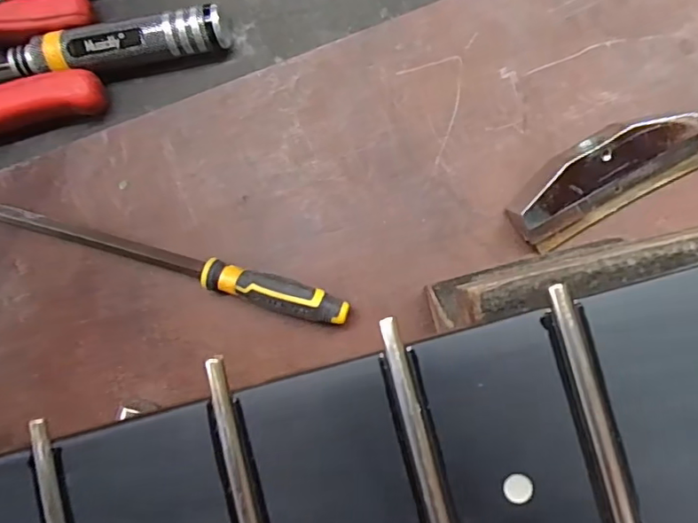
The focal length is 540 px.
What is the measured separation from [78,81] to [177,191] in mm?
67

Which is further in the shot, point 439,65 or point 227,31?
point 227,31

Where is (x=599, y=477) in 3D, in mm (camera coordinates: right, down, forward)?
(36, 31, 78)

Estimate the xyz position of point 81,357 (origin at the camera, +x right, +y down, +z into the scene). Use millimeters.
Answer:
(-100, 36, 200)

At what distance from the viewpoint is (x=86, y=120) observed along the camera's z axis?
22.3 cm

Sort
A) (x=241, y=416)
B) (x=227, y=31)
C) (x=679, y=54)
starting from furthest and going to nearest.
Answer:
1. (x=227, y=31)
2. (x=679, y=54)
3. (x=241, y=416)

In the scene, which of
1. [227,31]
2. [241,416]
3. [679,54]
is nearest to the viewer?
[241,416]

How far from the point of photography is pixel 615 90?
0.611ft

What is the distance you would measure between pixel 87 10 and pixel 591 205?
207 mm

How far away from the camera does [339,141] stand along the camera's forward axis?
192 mm

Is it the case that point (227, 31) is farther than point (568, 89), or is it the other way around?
point (227, 31)

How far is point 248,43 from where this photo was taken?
8.75 inches

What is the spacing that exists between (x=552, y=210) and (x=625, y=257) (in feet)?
0.28

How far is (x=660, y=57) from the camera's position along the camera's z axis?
0.18m

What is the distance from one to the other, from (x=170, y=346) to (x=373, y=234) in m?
0.09

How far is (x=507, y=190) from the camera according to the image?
0.19 m

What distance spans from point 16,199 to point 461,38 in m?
0.17

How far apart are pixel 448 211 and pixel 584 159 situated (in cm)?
4.6

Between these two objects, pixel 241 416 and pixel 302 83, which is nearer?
pixel 241 416

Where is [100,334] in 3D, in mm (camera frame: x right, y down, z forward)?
(-92, 27, 199)

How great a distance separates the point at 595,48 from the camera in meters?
0.19

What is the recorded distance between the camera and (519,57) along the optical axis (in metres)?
0.19

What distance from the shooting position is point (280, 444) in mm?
83
